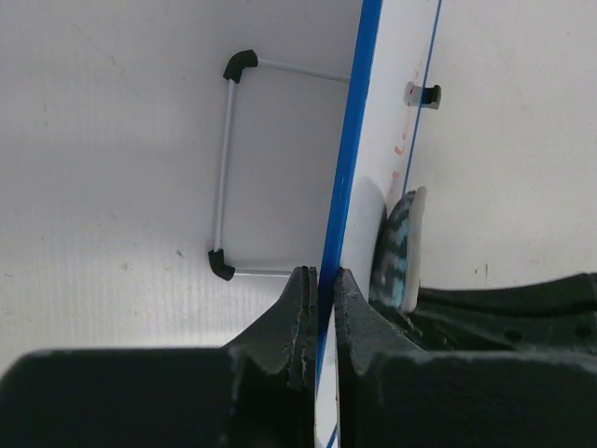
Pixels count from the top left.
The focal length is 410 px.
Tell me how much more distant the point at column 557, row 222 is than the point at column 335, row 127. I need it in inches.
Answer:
4.4 in
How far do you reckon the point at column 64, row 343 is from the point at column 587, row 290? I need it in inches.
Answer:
12.5 in
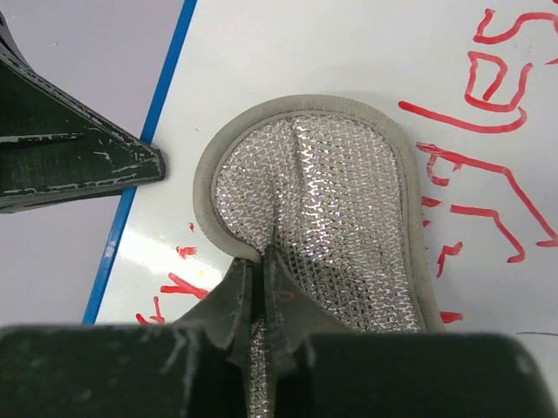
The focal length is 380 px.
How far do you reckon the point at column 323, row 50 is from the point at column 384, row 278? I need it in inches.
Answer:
4.0 in
